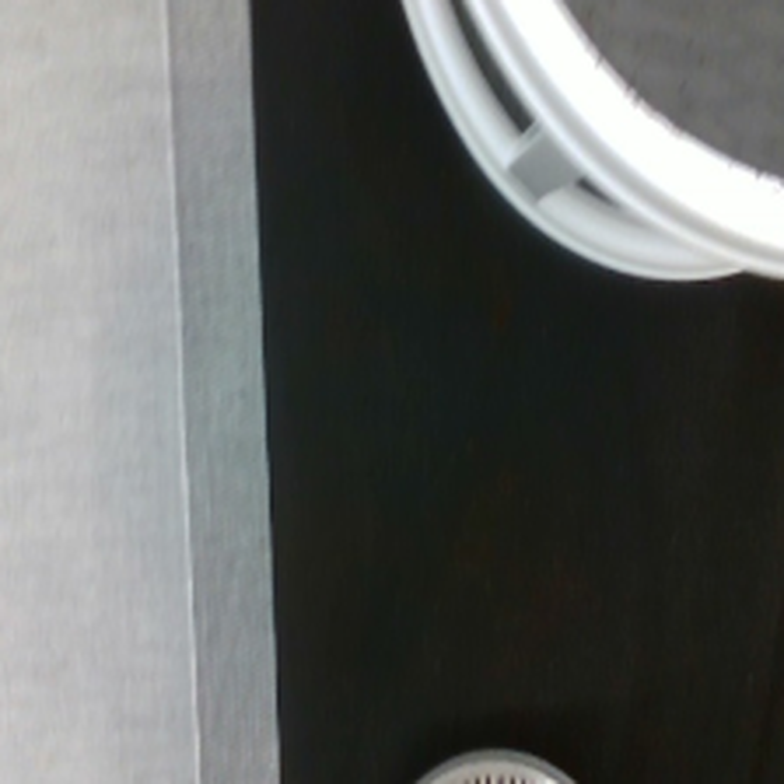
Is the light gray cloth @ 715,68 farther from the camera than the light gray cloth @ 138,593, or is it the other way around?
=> light gray cloth @ 138,593
